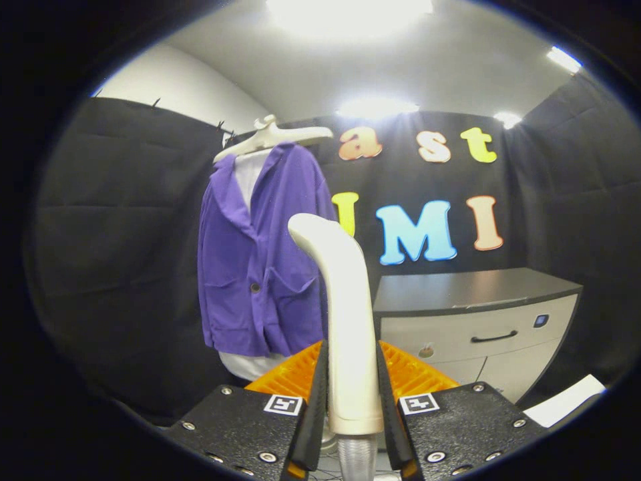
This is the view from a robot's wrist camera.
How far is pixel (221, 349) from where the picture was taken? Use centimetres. Its depth is about 45 centimetres.
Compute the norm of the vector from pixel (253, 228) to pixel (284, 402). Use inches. I get 18 inches.
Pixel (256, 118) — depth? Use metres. Close to 2.55 metres.
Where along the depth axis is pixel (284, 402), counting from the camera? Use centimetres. Close to 6 centimetres.
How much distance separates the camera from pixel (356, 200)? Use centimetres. Approximately 102 centimetres.
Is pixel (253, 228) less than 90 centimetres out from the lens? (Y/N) Y
